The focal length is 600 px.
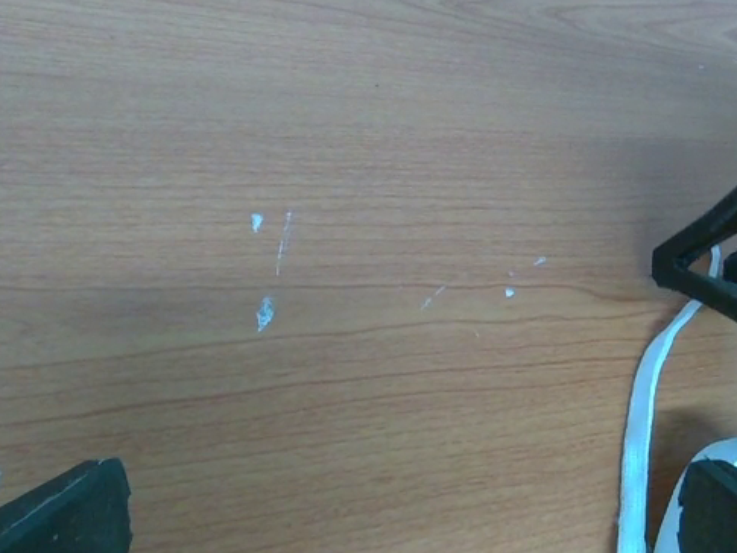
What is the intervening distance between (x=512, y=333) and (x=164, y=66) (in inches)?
7.29

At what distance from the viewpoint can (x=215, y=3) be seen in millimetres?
284

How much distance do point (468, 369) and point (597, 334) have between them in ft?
0.211

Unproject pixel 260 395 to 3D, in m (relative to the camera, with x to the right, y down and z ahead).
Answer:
(-0.036, 0.040, 0.202)

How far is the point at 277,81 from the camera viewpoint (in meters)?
0.270

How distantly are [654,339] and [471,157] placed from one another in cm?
11.6

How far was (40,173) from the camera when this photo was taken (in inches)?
8.70

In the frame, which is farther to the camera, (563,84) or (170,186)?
(563,84)

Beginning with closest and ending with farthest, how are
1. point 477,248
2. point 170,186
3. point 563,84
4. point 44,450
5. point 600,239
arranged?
point 44,450
point 170,186
point 477,248
point 600,239
point 563,84

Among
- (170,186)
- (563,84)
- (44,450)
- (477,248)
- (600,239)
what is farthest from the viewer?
(563,84)

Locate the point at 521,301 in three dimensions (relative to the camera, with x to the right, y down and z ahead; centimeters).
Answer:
(6.4, 1.1, 24.6)

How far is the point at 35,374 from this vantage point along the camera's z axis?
0.188 m

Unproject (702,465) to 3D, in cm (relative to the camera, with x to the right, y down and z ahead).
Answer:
(5.0, 2.9, 8.6)

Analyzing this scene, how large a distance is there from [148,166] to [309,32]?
110 millimetres

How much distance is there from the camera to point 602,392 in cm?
23.5

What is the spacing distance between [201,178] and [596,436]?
0.603 feet

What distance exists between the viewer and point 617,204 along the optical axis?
0.288 meters

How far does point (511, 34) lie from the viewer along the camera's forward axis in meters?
0.330

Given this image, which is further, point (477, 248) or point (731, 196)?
point (477, 248)

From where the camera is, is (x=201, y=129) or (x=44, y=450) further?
(x=201, y=129)

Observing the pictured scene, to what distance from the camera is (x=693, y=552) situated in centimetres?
8.6

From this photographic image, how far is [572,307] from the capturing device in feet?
0.823

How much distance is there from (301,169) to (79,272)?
0.094 meters
